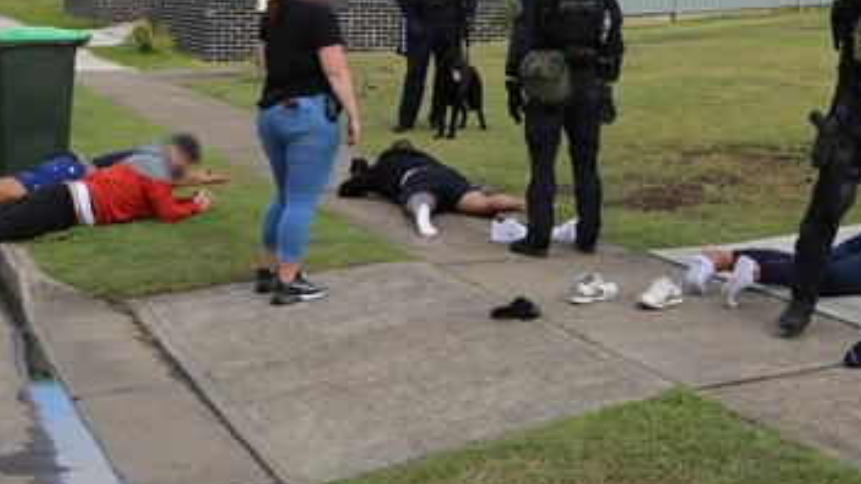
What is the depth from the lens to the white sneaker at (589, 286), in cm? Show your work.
Edge pixels: (566, 297), (618, 289)
True size across the view ≈ 23.3 cm
Apparent size = sqrt((618 - 566)^2 + (297 - 289)^2) = 53 px
Focal length ≈ 1500 px
Depth = focal length * true size / apparent size = 1500 * 23.3 / 53 = 659.4 cm
